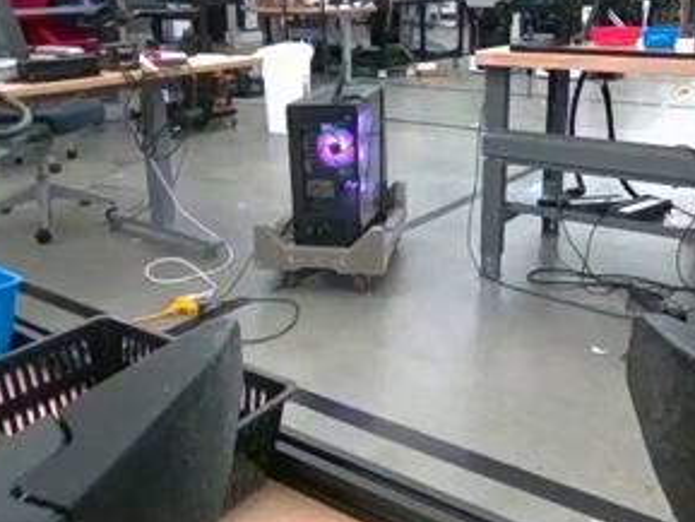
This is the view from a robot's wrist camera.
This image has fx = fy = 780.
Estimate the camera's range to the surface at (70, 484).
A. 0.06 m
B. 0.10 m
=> A. 0.06 m
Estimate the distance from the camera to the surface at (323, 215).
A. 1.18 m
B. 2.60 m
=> B. 2.60 m
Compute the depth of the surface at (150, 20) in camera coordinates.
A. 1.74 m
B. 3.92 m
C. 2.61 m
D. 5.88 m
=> B. 3.92 m
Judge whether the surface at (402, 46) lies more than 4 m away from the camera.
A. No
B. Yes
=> B. Yes
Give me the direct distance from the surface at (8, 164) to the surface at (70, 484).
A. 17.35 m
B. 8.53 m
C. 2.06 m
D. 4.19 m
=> D. 4.19 m
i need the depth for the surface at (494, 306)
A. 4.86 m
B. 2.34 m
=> B. 2.34 m
